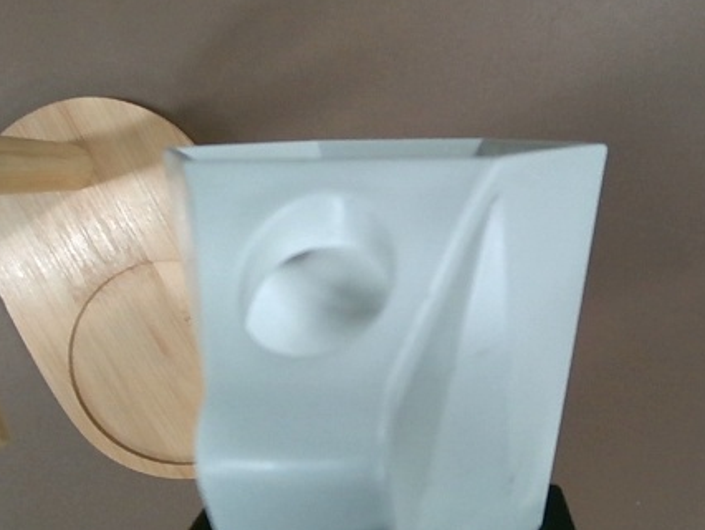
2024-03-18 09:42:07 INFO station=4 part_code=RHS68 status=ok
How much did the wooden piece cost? The photo doesn't show its price, so I can't tell.
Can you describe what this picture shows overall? A pale grey-white object with angular sides, a round hollow and a long groove fills much of the view. Behind it is a light wooden piece with rounded ends, a shallow circular recess and a wooden peg. They are seen against a plain brownish surface.
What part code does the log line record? RHS68
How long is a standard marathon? About 42.2 kilometres
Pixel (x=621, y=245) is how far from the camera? 0.373 m
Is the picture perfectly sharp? No, it looks somewhat soft, especially on the pale object up close.
